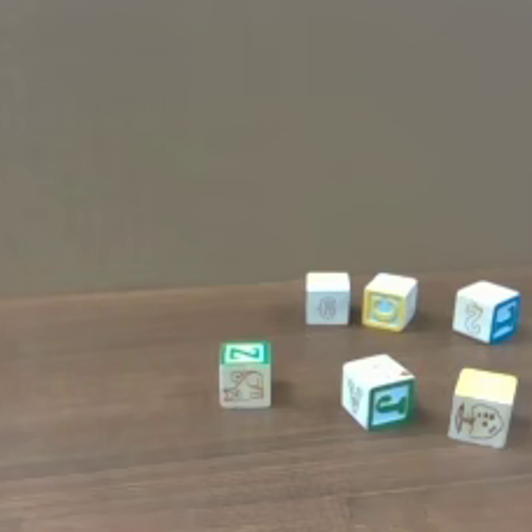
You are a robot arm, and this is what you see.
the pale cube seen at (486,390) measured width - 31 mm.
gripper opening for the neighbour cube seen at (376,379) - 39 mm.
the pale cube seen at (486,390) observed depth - 408 mm.
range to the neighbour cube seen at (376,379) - 427 mm.
